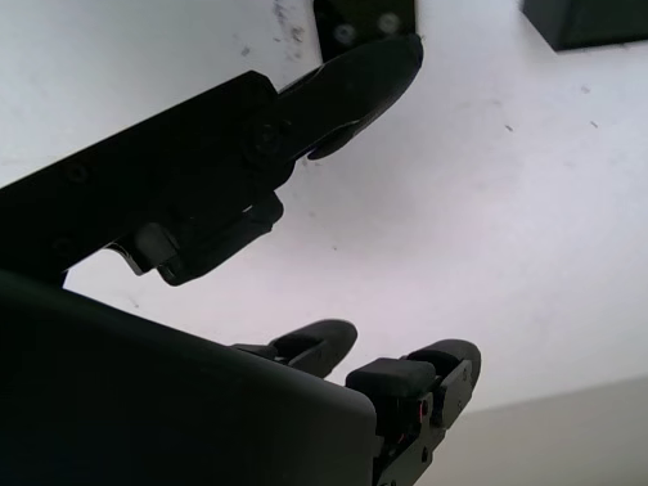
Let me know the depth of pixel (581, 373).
~599 millimeters
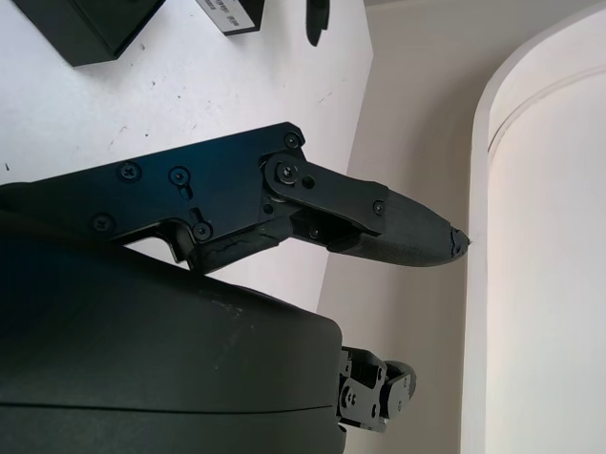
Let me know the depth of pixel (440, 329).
~680 millimeters
